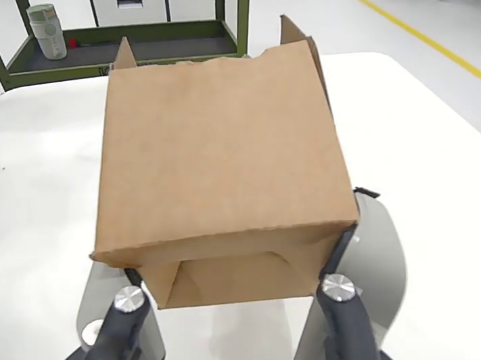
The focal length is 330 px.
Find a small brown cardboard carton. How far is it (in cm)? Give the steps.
Location: (225, 196)
Edge pixels: (99, 184), (340, 149)
Span in the image = sqrt((340 - 99)^2 + (184 - 149)^2) = 244 px
Actual span: about 7.3 cm
Depth = focal length * actual span / span in the image = 330 * 7.3 / 244 = 9.9 cm
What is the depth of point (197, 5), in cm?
149.8
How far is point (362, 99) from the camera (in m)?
0.417
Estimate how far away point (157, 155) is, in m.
0.100
